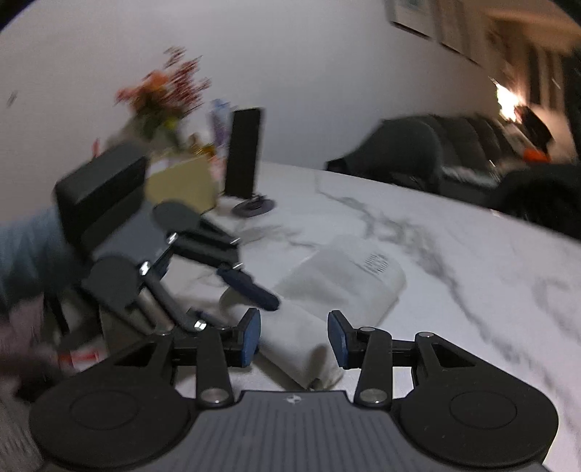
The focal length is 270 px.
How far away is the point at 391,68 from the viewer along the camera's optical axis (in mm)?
1249

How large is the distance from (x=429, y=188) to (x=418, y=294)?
0.819 meters

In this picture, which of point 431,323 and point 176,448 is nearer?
point 176,448

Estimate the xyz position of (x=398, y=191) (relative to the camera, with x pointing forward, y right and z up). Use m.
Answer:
(0.520, 0.218, 0.126)

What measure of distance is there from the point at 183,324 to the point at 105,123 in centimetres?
79.8

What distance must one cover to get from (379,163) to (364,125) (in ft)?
0.924

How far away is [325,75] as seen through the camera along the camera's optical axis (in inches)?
40.84

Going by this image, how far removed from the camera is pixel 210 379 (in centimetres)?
6.4

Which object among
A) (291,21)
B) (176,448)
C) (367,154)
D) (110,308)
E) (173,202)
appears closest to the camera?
(176,448)

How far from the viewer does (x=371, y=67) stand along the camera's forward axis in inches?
45.86

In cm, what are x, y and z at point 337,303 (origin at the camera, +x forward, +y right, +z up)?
(23.4, 3.9, -4.5)

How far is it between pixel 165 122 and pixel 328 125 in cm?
76.3

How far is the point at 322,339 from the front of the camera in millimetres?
204

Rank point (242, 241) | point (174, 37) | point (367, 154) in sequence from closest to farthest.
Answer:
point (242, 241), point (174, 37), point (367, 154)

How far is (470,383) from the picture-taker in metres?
0.051

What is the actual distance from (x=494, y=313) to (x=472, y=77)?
3.032 m

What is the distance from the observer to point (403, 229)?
389 mm

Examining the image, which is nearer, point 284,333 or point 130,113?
point 284,333

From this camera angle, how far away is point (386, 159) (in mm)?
1146

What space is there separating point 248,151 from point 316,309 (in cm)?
32.2

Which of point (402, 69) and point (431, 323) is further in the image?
point (402, 69)

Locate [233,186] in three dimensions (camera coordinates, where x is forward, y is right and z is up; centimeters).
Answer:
(47.6, -10.9, 12.2)

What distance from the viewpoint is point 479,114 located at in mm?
2172
